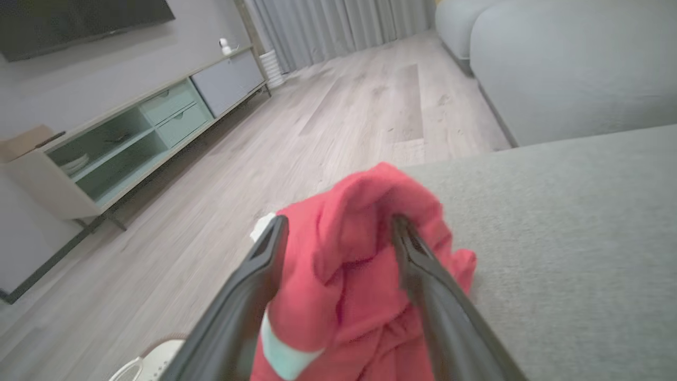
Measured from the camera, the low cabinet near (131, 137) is 148.0 centimeters away.
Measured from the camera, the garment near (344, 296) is 9.7 centimeters away.
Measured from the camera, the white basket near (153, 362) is 51.6 centimeters away.
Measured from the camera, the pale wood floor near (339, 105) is 179.4 centimeters away.
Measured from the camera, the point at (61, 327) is 90.1 centimeters away.
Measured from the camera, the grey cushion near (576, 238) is 18.2 centimeters away.
